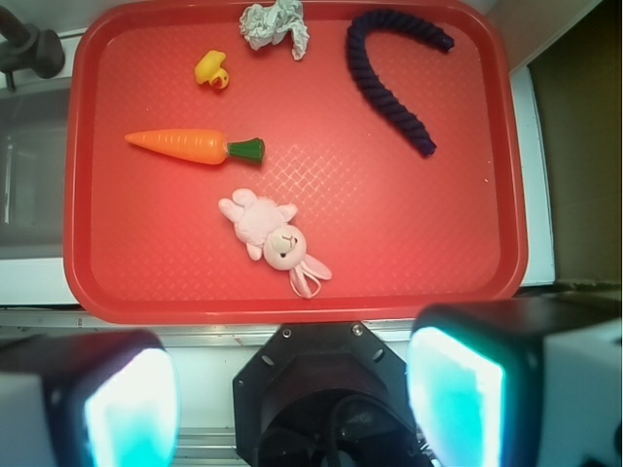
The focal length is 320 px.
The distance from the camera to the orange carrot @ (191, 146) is 27.1cm.
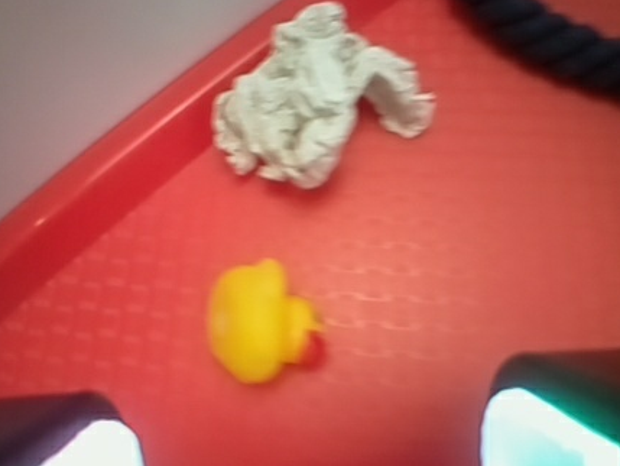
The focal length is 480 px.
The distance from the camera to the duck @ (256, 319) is 12.1cm.
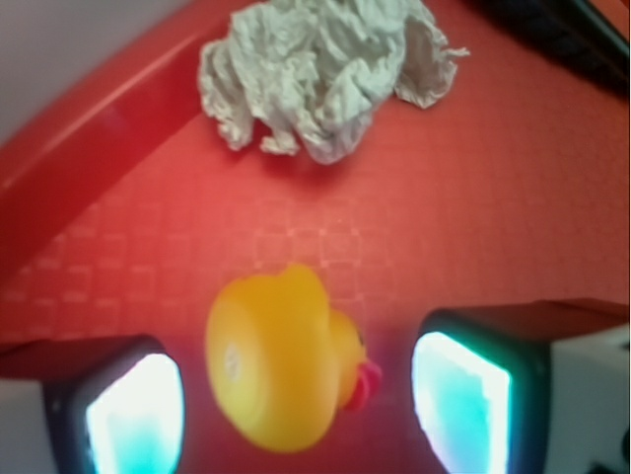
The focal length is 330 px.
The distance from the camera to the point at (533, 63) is 10.2cm.
